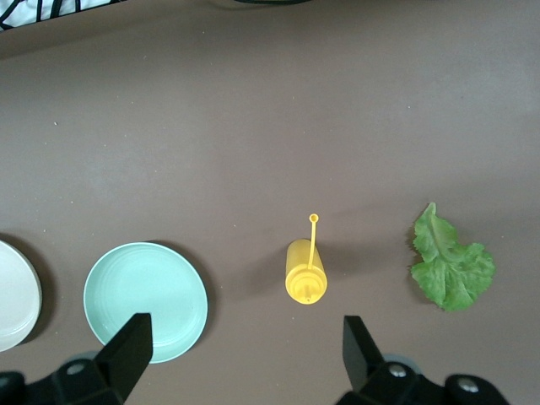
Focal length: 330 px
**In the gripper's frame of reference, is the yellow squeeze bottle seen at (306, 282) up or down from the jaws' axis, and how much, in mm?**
51 down

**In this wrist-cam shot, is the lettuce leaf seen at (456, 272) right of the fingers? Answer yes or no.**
yes

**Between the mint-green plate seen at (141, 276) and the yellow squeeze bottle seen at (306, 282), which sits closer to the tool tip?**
yellow squeeze bottle

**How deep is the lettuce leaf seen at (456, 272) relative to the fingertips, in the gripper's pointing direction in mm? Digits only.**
322

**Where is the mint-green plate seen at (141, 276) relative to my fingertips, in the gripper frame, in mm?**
198 left, 99 down, 356 forward

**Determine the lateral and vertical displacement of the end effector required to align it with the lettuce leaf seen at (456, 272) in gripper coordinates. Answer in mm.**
297 right, 83 down

